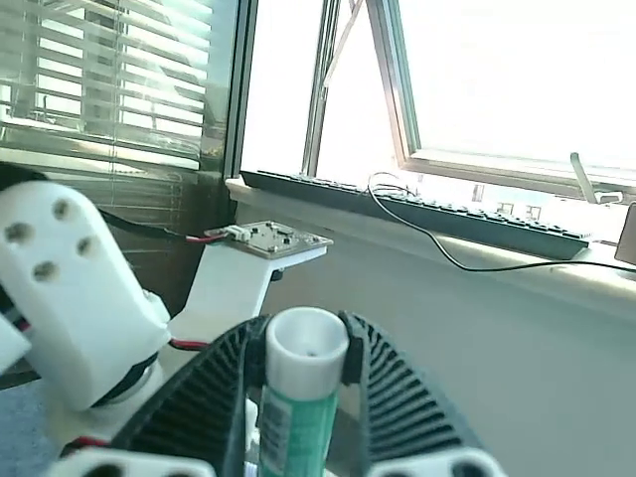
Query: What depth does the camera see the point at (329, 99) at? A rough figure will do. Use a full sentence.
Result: Relative to the camera, the point at (329, 99) sits at a depth of 0.87 m.
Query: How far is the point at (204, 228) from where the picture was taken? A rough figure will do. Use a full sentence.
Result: Looking through the camera, the point at (204, 228) is about 0.77 m away.
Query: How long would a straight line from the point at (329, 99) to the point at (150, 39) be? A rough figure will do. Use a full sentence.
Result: Going straight from the point at (329, 99) to the point at (150, 39) covers 0.34 m.
